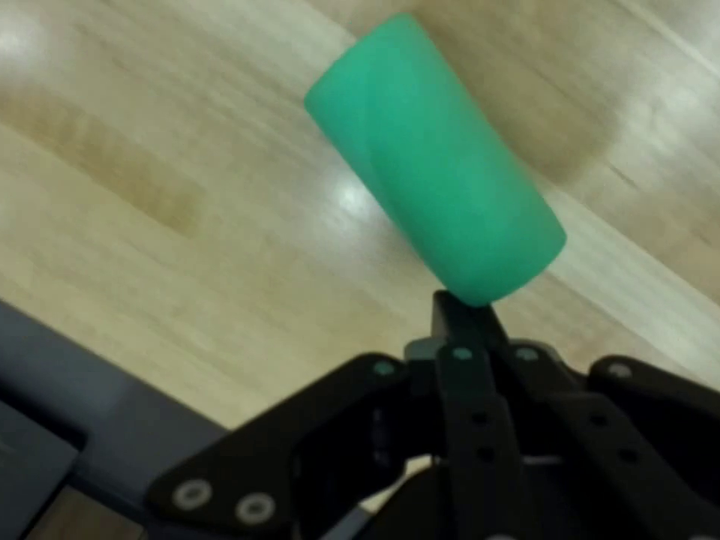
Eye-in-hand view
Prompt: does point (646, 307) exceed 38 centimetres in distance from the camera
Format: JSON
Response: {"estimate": false}

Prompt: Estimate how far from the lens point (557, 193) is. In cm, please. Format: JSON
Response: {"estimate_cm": 18.8}

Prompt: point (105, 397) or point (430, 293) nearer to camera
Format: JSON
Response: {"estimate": "point (430, 293)"}

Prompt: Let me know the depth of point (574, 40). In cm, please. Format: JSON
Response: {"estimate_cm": 16.1}

